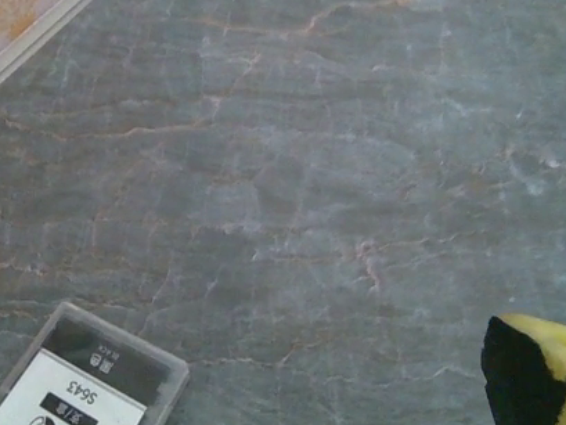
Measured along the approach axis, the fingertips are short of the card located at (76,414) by 5 cm.
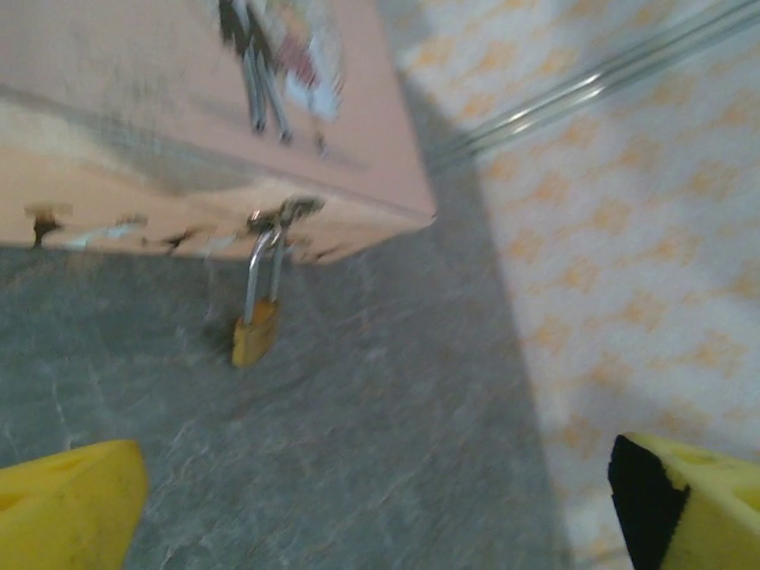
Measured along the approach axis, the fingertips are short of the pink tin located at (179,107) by 8 cm.
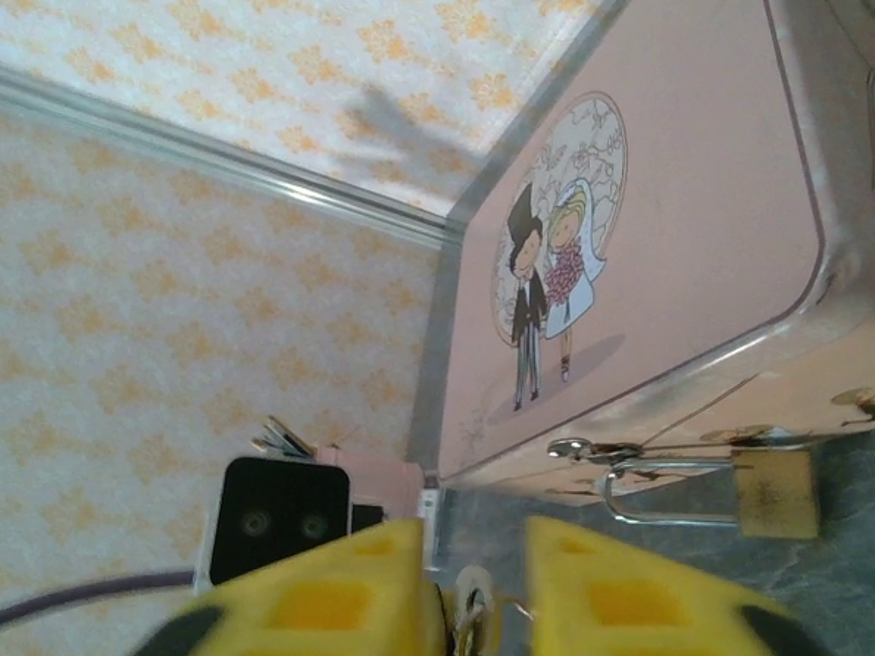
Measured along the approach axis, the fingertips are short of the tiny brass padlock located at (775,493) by 8 cm.
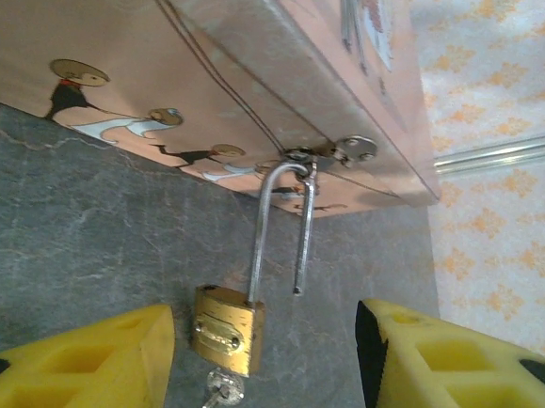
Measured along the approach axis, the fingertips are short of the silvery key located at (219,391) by 3 cm.
